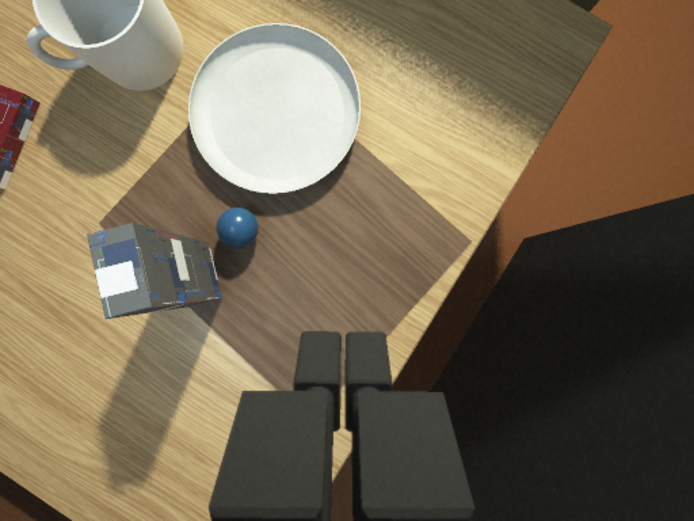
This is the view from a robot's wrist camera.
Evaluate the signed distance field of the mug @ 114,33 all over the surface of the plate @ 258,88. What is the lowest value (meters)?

0.030 m

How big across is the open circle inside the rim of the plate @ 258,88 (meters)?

0.167 m

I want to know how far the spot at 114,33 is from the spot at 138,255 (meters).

0.299 m

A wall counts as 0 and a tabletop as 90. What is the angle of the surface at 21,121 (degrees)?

1°

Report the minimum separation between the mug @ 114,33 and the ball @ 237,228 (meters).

0.154 m

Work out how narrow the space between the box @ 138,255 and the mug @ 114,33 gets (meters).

0.168 m

